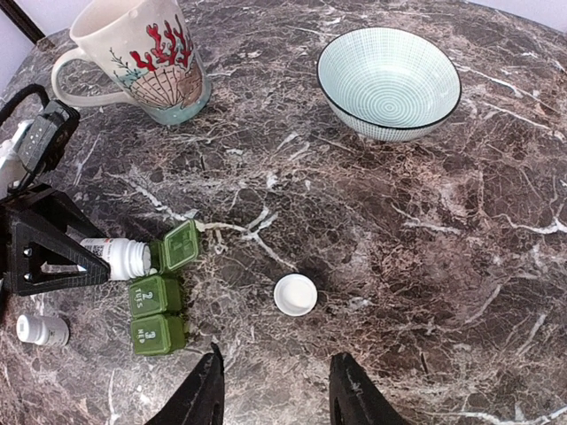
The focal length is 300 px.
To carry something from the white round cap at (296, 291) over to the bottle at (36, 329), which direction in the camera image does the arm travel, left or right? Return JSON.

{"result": "left"}

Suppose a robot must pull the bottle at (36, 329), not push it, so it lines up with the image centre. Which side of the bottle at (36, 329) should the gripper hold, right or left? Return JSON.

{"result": "right"}

